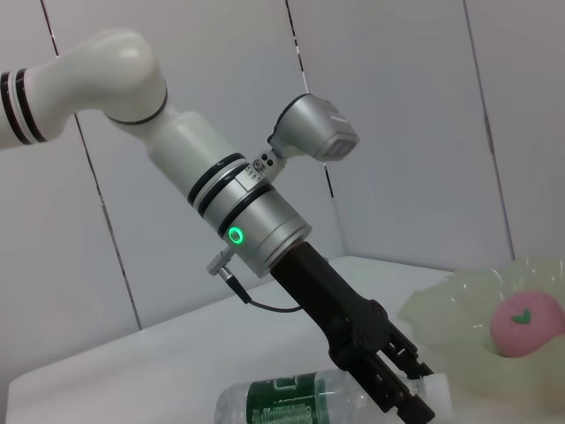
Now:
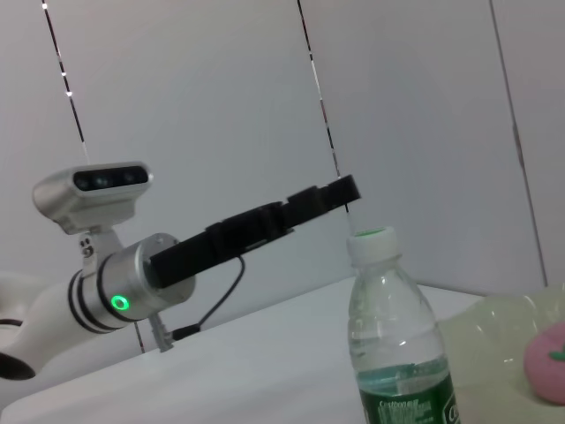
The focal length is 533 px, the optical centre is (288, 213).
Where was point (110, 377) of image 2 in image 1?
[109, 351]
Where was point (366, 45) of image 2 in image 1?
[350, 38]
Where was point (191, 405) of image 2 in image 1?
[189, 372]
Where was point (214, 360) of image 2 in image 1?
[207, 334]
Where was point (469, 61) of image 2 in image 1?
[445, 55]
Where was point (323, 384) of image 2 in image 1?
[311, 351]
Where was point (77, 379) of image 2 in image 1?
[76, 354]
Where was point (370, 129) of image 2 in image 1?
[353, 117]
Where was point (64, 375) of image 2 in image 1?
[63, 351]
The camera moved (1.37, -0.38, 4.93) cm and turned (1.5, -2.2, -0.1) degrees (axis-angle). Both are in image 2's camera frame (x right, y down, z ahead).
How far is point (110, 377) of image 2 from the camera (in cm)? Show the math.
In image 1: (109, 351)
Lens distortion: small
With the camera's turn undone = (109, 351) rotated by (-1.5, 2.2, 0.1) degrees = (130, 364)
Shift in x = 130 − 110 = 20 px
Pixels from centre = 130 − 288 = -158 px
Depth = (focal length × move right − pixels from centre × move ahead) ÷ shift = (533 × 1.37 − (-158) × 4.93) ÷ 20 = (730.21 − (-778.94)) ÷ 20 = 1509.15 ÷ 20 = 75.5 cm
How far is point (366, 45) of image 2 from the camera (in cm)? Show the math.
In image 1: (350, 38)
Lens distortion: small
With the camera's turn undone = (350, 38) rotated by (-1.5, 2.2, 0.1) degrees = (371, 53)
Shift in y = 53 − 45 = 8 px, too small to triangulate
Estimated depth ≈ 78.9 cm
